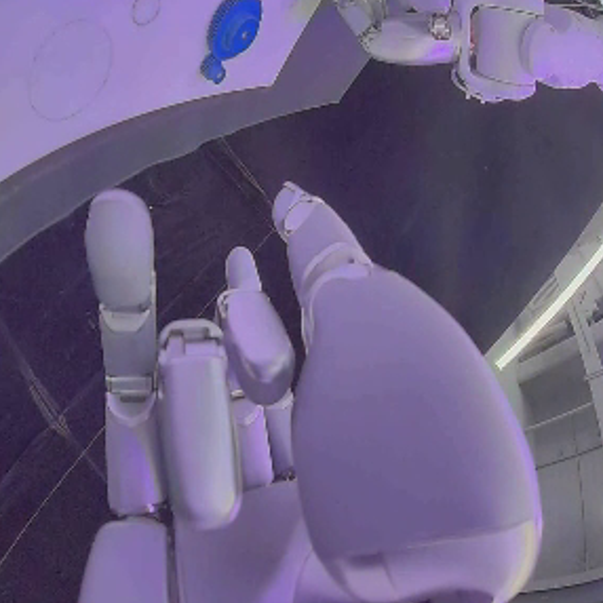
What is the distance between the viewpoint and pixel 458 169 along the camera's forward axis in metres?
0.708

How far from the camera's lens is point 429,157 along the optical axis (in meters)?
0.725

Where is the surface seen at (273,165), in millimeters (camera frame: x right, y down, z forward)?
(-97, -360, 902)

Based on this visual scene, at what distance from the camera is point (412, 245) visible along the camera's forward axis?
0.856 m

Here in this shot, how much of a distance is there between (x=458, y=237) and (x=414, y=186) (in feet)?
0.624

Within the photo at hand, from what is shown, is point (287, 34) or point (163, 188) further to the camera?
point (163, 188)

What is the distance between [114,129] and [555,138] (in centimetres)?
99.6

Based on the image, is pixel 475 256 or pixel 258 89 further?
pixel 475 256

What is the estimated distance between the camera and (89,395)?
57.9cm

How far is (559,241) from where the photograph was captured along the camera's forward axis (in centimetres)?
65.3

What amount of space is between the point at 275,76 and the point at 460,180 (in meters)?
0.607

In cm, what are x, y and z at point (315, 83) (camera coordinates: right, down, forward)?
(2.3, -35.4, 51.3)

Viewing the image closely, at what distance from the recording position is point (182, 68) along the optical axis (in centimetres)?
22.5

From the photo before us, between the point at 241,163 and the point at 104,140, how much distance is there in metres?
0.785

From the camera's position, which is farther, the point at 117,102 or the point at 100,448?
the point at 100,448

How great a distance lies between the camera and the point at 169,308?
0.728m

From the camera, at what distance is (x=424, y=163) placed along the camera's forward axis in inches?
29.06
